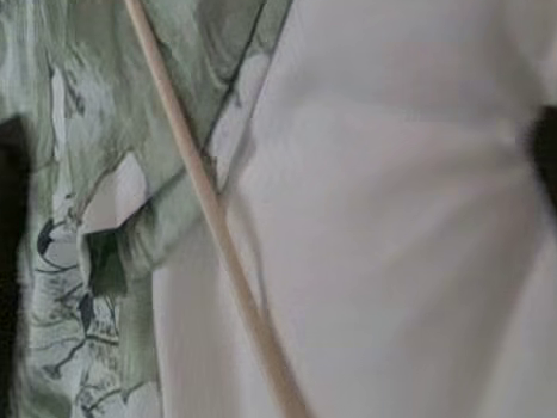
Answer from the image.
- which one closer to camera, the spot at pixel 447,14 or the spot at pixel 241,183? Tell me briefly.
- The spot at pixel 447,14, it seems.
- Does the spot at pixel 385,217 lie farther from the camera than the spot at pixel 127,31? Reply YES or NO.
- NO
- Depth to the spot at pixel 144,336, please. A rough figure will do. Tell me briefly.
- Somewhere near 24 centimetres.
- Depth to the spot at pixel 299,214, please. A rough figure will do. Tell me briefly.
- About 15 centimetres.
